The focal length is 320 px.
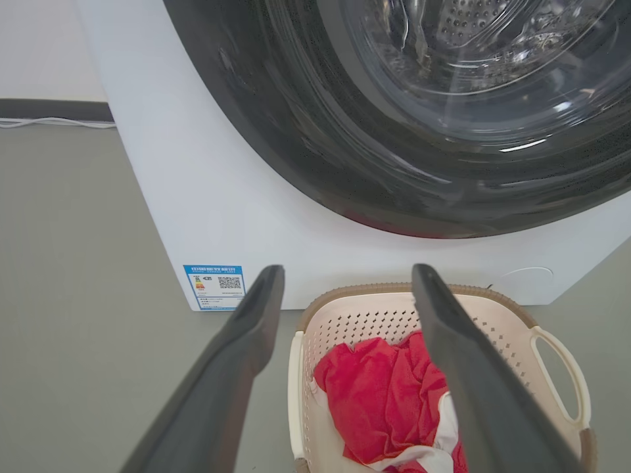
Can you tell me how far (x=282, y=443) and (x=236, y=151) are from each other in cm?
36.2

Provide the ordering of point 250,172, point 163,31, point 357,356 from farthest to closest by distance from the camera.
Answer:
point 357,356
point 250,172
point 163,31

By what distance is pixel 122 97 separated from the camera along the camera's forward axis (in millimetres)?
257

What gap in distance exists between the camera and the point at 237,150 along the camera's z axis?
294 mm

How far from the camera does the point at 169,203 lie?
0.333m

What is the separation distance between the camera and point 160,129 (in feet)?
0.909

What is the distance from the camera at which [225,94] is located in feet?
0.767

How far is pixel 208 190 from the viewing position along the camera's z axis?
32.5 cm

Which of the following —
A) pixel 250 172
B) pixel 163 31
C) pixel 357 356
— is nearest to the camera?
pixel 163 31

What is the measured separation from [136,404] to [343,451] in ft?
0.886

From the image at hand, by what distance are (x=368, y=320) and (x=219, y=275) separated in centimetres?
20.0

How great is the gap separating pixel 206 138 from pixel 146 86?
0.054 metres

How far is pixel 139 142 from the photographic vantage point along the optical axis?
0.284 m

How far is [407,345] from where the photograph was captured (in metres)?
0.435

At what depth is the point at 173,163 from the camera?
30.0 centimetres

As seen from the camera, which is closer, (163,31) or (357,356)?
(163,31)

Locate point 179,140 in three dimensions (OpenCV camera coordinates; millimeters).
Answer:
(-113, -80, 285)

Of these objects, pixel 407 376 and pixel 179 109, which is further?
pixel 407 376

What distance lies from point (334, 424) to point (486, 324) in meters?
0.240

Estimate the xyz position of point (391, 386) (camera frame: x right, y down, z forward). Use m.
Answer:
(0.097, 0.193, 0.398)

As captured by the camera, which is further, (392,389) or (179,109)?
(392,389)

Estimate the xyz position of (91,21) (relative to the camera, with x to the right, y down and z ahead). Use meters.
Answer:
(-0.143, -0.138, 0.220)

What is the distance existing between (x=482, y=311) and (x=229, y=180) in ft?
1.145
